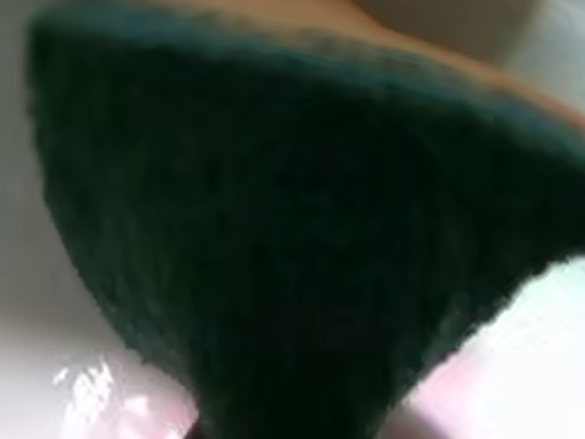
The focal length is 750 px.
The point at 549,387 lies at roughly 11.2 cm from the camera.
The real-world distance between the sponge at 297,220 and the point at 475,10 is approximately 4.0 cm.
The estimated depth of the sponge at 297,220 from the camera is 7.0 cm.
The estimated depth of the point at 475,10 from the camera is 9.2 cm.
Relative to the camera, the point at 35,276 sits at a depth of 9.8 cm.
